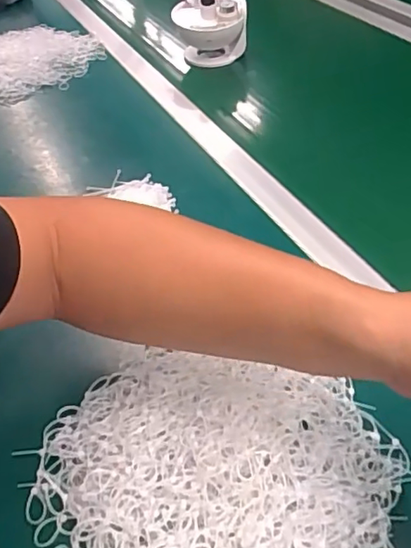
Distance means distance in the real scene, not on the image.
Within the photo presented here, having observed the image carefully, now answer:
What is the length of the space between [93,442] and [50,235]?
0.153 meters

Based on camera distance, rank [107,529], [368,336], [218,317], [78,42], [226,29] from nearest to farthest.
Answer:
[368,336] → [218,317] → [107,529] → [226,29] → [78,42]

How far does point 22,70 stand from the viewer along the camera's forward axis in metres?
0.835

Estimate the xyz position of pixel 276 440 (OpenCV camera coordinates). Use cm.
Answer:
(4.6, 10.5, 39.7)

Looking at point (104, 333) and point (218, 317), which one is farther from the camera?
point (104, 333)

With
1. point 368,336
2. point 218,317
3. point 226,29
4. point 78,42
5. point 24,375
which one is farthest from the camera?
point 78,42

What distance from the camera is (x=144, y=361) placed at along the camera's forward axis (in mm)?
475

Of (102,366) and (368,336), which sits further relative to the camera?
(102,366)

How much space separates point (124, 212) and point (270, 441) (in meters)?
0.179

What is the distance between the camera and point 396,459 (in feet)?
1.371

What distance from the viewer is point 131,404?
0.430m

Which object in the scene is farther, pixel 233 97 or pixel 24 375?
pixel 233 97

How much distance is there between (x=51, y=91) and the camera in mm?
809

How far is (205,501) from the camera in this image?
381mm

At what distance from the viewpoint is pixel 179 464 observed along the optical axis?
1.304 feet

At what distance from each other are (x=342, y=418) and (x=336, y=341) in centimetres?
14.0

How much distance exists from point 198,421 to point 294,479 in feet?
0.233

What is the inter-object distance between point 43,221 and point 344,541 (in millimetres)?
268

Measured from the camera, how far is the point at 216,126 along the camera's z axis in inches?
30.96

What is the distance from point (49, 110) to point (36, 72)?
11.1cm

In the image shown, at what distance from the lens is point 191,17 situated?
0.825m

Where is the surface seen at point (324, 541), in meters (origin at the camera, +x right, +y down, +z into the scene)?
(0.069, 0.152, 0.368)

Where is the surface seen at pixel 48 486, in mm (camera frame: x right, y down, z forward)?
(-109, 140, 415)
